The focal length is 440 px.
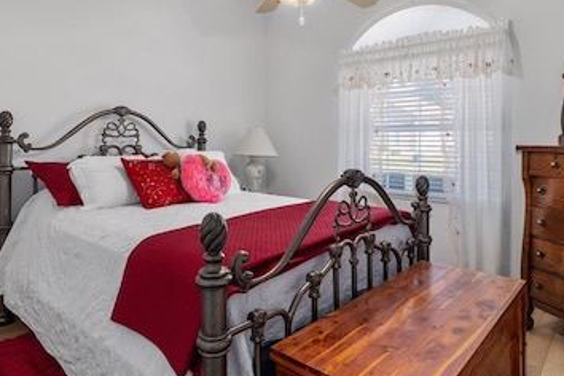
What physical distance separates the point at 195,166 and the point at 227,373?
5.51 feet

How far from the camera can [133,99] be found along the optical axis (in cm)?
343

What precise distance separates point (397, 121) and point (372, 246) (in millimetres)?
1850

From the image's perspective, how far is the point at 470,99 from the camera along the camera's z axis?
123 inches

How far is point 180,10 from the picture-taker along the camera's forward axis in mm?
3666

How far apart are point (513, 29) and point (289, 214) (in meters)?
2.09

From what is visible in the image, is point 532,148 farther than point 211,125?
No

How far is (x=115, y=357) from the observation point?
1.78 meters

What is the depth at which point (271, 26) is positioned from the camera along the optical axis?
14.5ft

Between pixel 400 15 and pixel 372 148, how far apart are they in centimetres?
117

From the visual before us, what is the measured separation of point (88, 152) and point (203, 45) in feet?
4.63

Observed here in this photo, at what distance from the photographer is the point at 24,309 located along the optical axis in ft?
8.24

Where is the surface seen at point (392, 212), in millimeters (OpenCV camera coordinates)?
(571, 115, 2256)

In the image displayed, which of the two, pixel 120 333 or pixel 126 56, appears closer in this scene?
pixel 120 333

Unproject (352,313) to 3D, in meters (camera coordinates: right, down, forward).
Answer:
(0.27, 0.46, 1.70)

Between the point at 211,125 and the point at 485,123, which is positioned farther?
the point at 211,125

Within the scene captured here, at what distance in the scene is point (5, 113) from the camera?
105 inches

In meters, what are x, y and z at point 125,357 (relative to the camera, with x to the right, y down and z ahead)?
(-0.59, 0.62, 1.74)

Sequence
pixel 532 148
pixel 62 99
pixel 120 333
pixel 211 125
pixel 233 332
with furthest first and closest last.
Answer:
pixel 211 125
pixel 62 99
pixel 532 148
pixel 120 333
pixel 233 332

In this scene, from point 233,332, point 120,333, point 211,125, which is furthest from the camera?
point 211,125

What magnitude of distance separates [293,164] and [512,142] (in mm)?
2009

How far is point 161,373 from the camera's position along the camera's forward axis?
5.21ft

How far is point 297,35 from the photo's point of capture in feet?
13.8
